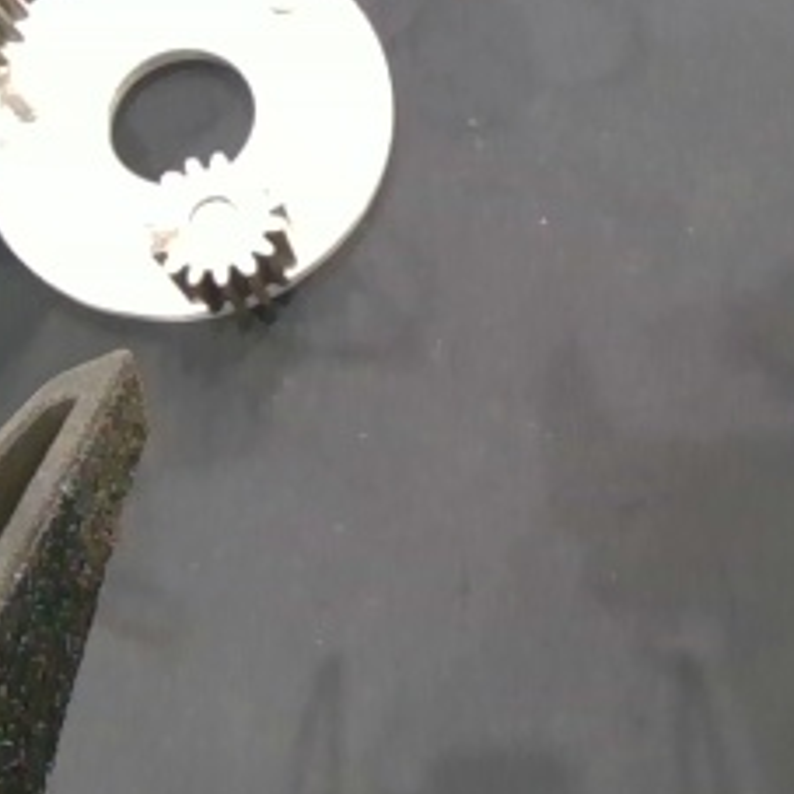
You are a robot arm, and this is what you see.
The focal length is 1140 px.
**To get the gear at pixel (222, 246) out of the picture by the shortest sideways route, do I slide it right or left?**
left

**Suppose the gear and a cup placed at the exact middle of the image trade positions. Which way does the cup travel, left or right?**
left

